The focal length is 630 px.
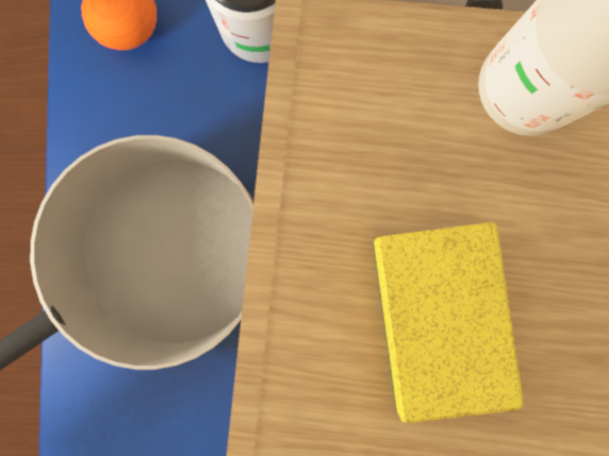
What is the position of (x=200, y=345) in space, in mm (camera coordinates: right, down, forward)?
(-95, 109, 579)

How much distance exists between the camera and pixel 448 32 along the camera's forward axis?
0.408 meters

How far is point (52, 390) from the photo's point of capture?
0.647 meters

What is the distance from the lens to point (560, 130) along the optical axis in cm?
40.5

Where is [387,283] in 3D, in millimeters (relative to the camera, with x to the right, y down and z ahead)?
(49, 33, 377)

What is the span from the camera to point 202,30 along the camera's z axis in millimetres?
658

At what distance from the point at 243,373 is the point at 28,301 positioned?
4.381 feet

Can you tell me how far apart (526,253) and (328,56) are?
0.587 ft

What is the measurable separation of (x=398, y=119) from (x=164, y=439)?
16.67 inches

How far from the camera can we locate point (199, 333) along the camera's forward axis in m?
0.643

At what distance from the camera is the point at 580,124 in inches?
15.93

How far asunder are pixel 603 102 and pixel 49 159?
538mm

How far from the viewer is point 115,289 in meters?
0.646

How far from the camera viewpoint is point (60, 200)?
56.2cm

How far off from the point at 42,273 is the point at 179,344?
0.154m

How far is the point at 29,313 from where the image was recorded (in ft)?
5.128

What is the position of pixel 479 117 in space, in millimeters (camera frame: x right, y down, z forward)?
(112, -71, 406)
